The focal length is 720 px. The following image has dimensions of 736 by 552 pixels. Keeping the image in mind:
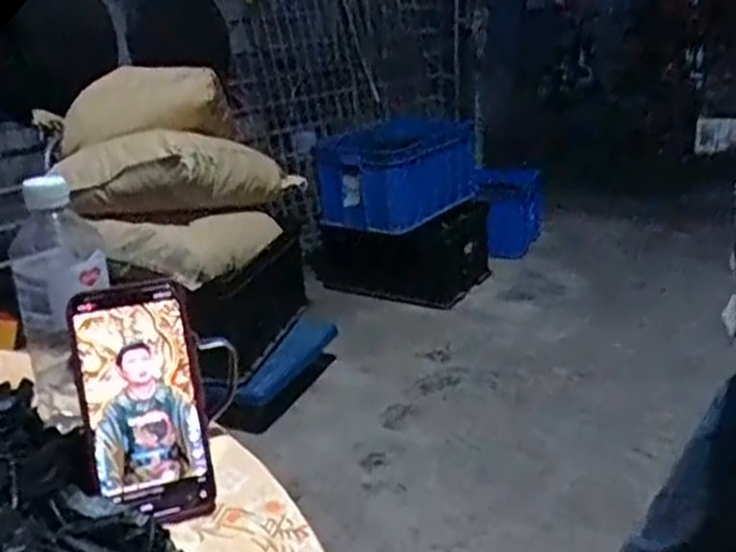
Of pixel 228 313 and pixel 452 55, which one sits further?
pixel 452 55

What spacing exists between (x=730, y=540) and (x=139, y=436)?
3.991ft

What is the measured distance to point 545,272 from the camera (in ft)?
8.114

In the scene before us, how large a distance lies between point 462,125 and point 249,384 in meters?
1.119

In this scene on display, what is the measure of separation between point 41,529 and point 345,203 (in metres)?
1.710

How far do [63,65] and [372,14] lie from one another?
84.9cm

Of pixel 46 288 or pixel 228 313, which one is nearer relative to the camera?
pixel 46 288

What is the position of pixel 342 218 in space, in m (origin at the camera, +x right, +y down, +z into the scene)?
(-0.078, -0.172, 2.180)

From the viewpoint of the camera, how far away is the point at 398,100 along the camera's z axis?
2.420 m

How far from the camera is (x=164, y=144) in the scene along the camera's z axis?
57.83 inches

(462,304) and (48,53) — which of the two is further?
(462,304)

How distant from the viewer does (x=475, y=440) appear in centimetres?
183.5

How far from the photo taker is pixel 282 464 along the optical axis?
5.685 feet

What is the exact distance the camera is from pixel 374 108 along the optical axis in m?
2.233

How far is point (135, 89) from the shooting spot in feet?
5.251

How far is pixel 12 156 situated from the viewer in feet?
6.454

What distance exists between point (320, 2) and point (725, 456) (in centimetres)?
148.8

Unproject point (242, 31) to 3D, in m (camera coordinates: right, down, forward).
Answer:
(-0.352, -0.690, 2.042)

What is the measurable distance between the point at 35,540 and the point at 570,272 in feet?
7.501

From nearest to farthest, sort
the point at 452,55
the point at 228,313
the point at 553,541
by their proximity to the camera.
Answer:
the point at 553,541 → the point at 228,313 → the point at 452,55

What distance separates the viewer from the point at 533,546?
1508 mm

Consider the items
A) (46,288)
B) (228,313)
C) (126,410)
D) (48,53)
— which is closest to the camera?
(126,410)

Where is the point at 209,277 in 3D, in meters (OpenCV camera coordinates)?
(-0.352, 0.003, 1.608)
